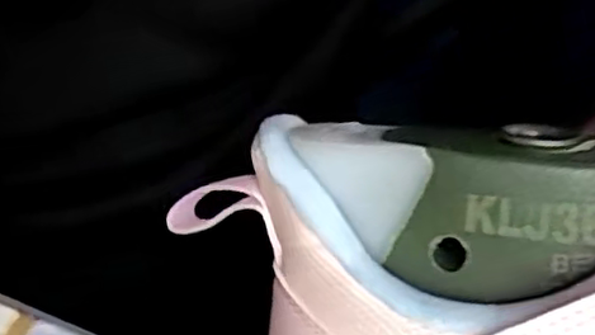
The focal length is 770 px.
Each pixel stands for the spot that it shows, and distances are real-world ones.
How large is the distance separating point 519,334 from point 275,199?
0.191 feet

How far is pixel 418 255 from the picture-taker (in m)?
0.17

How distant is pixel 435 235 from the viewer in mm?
168

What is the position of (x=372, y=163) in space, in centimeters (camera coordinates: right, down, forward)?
(1.6, -0.1, 17.1)

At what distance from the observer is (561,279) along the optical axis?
0.16 metres

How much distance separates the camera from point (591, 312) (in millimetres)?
149

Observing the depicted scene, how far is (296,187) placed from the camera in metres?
0.17

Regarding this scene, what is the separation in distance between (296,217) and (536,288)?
5.2 centimetres

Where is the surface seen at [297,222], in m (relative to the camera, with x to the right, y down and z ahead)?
(0.000, 0.012, 0.173)

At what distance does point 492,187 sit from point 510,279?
0.065ft

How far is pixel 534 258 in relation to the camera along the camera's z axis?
0.16 meters

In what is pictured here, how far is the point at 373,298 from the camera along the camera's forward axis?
0.17 metres

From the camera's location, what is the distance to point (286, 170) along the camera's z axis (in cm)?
17.3

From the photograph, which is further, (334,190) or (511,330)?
(334,190)

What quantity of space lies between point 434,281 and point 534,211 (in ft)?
0.08

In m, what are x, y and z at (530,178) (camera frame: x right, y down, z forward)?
(0.047, 0.002, 0.161)

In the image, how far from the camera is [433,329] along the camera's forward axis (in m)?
0.16

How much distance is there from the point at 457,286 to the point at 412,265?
0.01 metres

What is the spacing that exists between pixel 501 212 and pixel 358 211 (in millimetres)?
30
